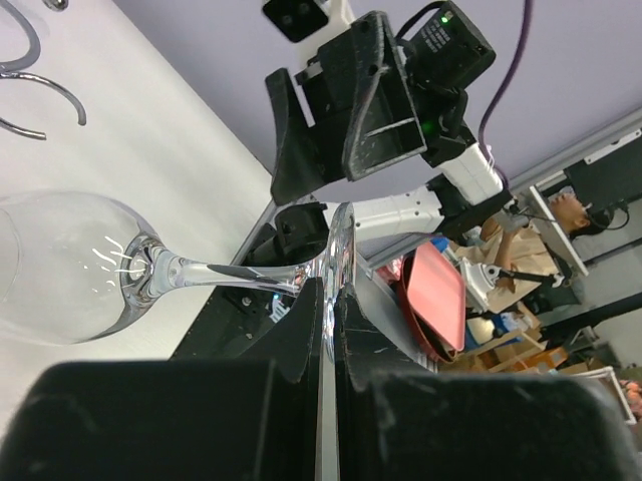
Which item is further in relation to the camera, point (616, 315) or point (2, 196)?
point (616, 315)

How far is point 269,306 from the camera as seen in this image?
61.8 centimetres

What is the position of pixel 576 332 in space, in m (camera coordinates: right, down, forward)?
(2.516, 0.917, 3.902)

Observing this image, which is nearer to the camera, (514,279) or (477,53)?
(477,53)

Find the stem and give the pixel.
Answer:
(231, 273)

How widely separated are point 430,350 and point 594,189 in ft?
1.703

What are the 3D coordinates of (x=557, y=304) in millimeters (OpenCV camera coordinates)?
(2407, 656, 4047)

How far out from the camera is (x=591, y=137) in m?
0.721

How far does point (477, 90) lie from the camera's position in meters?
0.709

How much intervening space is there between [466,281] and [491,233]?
436mm

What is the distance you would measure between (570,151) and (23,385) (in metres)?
0.885

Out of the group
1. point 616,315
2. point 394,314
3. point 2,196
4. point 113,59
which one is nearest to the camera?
point 2,196

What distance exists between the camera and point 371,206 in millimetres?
578

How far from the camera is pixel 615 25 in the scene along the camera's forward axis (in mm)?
624

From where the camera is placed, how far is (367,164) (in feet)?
0.798

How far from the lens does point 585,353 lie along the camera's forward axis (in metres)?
3.928

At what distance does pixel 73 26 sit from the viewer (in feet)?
1.925

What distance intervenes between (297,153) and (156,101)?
473mm
